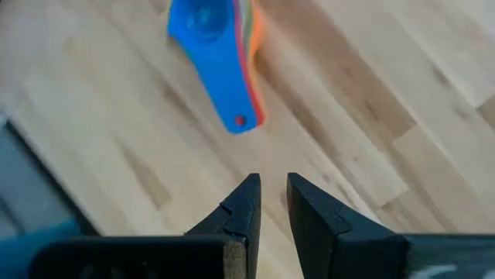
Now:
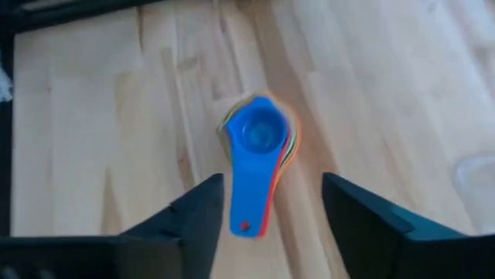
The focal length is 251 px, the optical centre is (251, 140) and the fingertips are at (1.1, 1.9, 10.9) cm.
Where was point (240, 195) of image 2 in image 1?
[218, 93]
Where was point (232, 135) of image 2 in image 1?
[177, 34]
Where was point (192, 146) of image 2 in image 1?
[167, 73]
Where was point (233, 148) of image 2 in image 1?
[184, 46]
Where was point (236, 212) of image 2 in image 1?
[224, 111]
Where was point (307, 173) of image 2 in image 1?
[294, 38]
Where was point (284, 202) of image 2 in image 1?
[276, 75]
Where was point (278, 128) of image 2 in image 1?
[220, 0]
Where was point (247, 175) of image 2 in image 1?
[213, 67]
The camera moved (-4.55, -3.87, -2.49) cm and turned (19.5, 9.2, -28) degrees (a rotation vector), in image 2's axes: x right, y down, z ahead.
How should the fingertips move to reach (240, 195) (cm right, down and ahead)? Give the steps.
In image 1: (218, 93)
Lens distortion: small
Corrected for the turn = (218, 93) rotated by (-19.5, -9.2, 28) degrees = (184, 156)
Disparity in x = 184 - 240 = -56 px
Pixels from centre = 184 - 251 = -67 px
Depth = (focal length * move right - pixels from centre * move ahead) / disparity = (251 * (-4.55) - (-67) * (-2.49)) / (-56) = (-1142.05 - 166.83) / (-56) = -1308.88 / (-56) = 23.4 cm
Right of the camera = (x - centre x) * depth / focal length = (240 - 251) * 23.4 / 251 = -1.0 cm
Down from the camera = (y - centre y) * depth / focal length = (195 - 140) * 23.4 / 251 = 5.1 cm
Offset = (right, down, depth) - fingertips = (-1.0, 5.1, 23.4) - (1.1, 1.9, 10.9) = (-2.1, 3.2, 12.5) cm
Between the fingers? no
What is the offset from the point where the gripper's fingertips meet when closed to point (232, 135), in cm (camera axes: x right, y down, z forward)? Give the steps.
In image 1: (177, 34)
Lens distortion: small
Corrected for the turn = (177, 34) rotated by (-19.5, -9.2, 28) degrees = (179, 90)
Disparity in x = 179 - 232 = -53 px
Pixels from centre = 179 - 251 = -72 px
Depth = (focal length * move right - pixels from centre * move ahead) / disparity = (251 * (-4.55) - (-72) * (-2.49)) / (-53) = (-1142.05 - 179.28) / (-53) = -1321.33 / (-53) = 24.9 cm
Right of the camera = (x - centre x) * depth / focal length = (232 - 251) * 24.9 / 251 = -1.9 cm
Down from the camera = (y - centre y) * depth / focal length = (135 - 140) * 24.9 / 251 = -0.5 cm
Offset = (right, down, depth) - fingertips = (-1.9, -0.5, 24.9) - (1.1, 1.9, 10.9) = (-3.0, -2.4, 14.0) cm
Between the fingers? no
